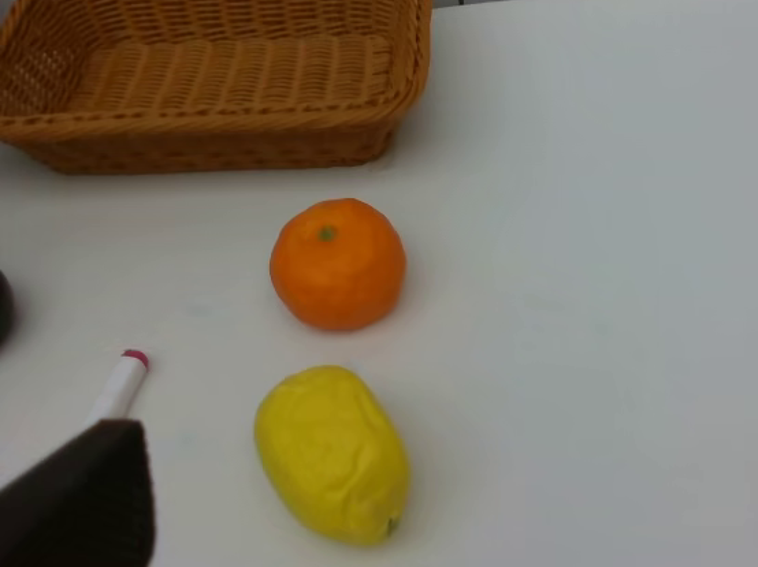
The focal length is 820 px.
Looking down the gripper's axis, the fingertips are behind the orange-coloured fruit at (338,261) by 0.283 metres.
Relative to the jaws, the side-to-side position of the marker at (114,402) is 0.167 metres to the left.
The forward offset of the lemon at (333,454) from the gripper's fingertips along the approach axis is 0.187 metres.
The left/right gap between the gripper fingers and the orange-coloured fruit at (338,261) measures 0.052 metres to the left.
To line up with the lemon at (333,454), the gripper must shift left.
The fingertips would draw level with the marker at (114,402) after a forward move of 0.263 metres.
